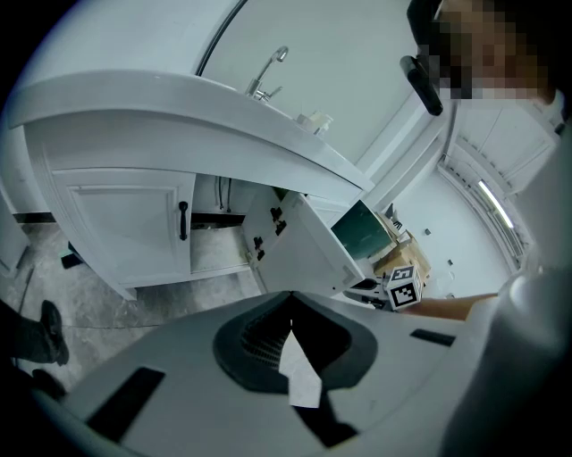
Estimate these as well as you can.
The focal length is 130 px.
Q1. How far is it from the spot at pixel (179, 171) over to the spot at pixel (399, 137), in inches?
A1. Approximately 74.4 in

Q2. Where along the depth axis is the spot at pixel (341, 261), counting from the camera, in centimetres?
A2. Approximately 30.0 cm

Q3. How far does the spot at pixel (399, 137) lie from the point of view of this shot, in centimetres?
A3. Approximately 105.6 cm

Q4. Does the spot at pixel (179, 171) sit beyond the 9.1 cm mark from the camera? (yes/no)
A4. Yes

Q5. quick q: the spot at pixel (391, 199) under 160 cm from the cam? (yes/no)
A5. No

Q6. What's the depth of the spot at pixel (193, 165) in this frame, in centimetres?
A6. Approximately 18.8 cm

